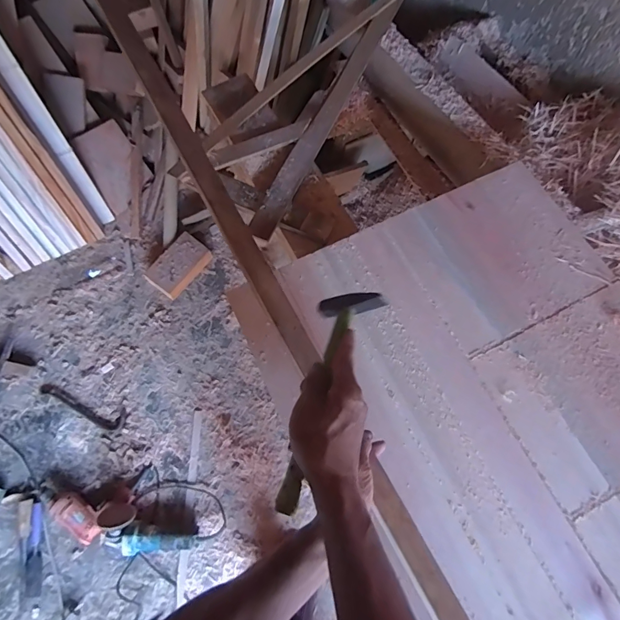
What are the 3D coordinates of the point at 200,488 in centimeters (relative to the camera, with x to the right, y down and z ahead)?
(-33.4, 54.1, 122.4)

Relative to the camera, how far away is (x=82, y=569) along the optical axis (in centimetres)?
114.5

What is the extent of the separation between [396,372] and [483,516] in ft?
0.73

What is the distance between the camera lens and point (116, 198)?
59.37 inches

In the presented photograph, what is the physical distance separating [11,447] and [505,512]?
4.528ft

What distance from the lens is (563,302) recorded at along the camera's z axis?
0.64m

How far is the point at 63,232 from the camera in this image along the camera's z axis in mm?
1378

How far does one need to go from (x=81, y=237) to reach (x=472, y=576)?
4.947 ft

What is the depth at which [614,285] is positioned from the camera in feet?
2.12

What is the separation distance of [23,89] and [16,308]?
2.350ft

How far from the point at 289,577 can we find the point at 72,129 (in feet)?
5.14

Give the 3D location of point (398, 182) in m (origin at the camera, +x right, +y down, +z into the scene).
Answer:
(0.319, -0.462, 1.394)

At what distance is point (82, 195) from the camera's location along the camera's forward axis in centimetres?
140.3

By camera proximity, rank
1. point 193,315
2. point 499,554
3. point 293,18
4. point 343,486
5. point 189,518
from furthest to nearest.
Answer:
point 193,315
point 189,518
point 293,18
point 499,554
point 343,486

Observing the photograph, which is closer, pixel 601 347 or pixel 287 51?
pixel 601 347

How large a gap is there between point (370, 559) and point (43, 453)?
128.7 cm

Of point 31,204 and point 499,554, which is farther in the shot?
point 31,204

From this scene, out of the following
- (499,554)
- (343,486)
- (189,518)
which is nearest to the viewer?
(343,486)

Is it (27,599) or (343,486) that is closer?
(343,486)

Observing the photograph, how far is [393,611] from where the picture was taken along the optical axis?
0.30m

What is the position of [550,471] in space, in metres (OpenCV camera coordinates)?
(0.340, 0.228, 0.565)

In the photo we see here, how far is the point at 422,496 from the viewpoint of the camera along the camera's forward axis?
0.56m

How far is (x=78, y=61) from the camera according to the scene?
1420 millimetres
